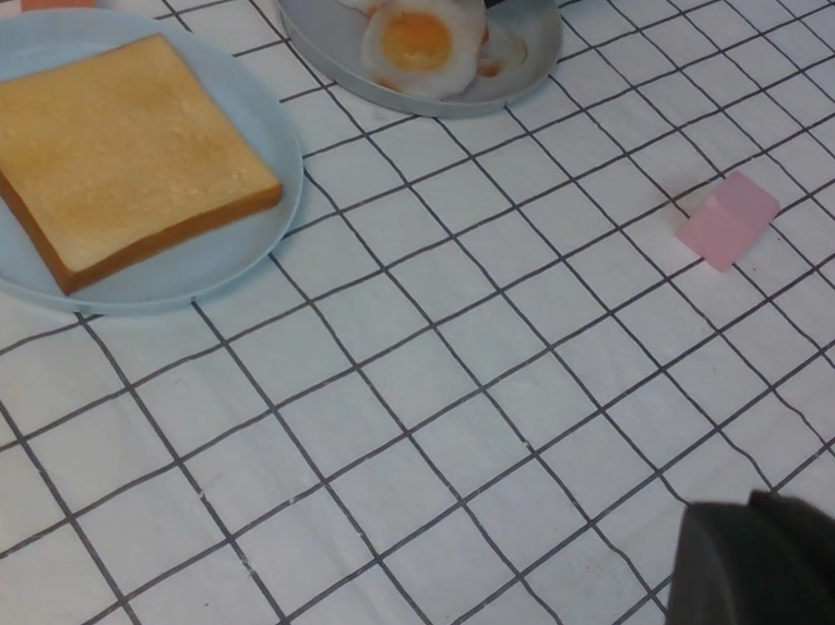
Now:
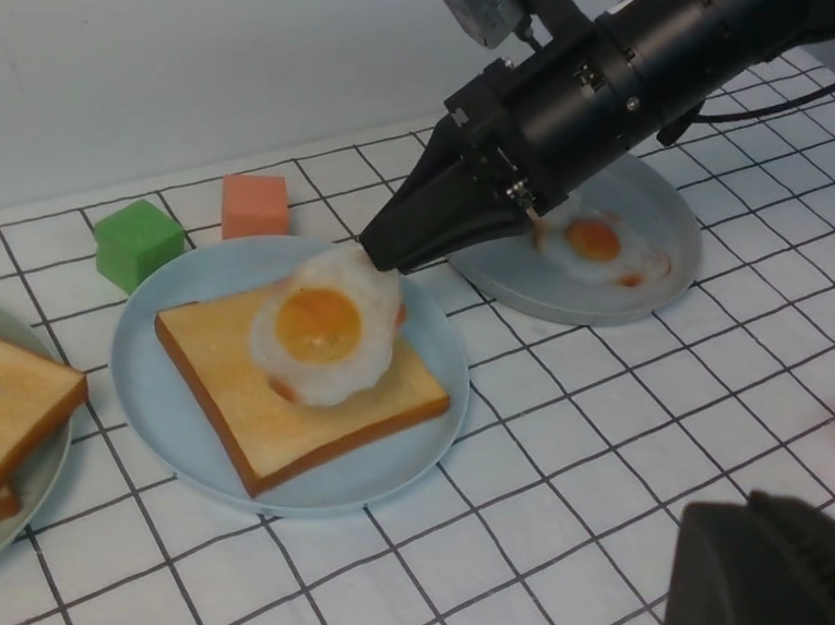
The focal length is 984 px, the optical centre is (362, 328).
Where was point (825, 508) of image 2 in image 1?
[657, 289]
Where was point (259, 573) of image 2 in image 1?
[77, 372]
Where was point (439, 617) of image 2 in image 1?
[273, 409]
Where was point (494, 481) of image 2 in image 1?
[331, 273]
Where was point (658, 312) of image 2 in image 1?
[510, 101]
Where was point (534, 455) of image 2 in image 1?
[373, 245]
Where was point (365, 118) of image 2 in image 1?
out of view
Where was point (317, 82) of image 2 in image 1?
out of view
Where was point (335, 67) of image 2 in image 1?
out of view
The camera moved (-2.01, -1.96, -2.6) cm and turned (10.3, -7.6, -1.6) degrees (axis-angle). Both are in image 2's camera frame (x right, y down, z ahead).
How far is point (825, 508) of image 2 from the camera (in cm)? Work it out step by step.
Match in image 1: (657, 289)
Lens distortion: small
Corrected for the turn = (657, 289) rotated by (-10.3, 7.6, 1.6) degrees = (809, 480)
Parallax in y = 480 − 508 = -28 px
Pixels from centre = 480 − 328 = 152 px
Depth = (focal length × move down − pixels from centre × move ahead) ÷ parallax = (984 × (-1.96) − 152 × (-2.6)) ÷ (-28) = (-1928.64 − (-395.2)) ÷ (-28) = -1533.44 ÷ (-28) = 54.8 cm
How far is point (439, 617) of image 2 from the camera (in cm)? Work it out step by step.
Match in image 1: (273, 409)
Lens distortion: small
Corrected for the turn = (273, 409) rotated by (-10.3, 7.6, 1.6) degrees = (399, 591)
Parallax in x = 399 − 439 = -40 px
Pixels from centre = 399 − 362 = 37 px
Depth = (focal length × move right − pixels from centre × move ahead) ÷ parallax = (984 × (-2.01) − 37 × (-2.6)) ÷ (-40) = (-1977.84 − (-96.2)) ÷ (-40) = -1881.64 ÷ (-40) = 47.0 cm
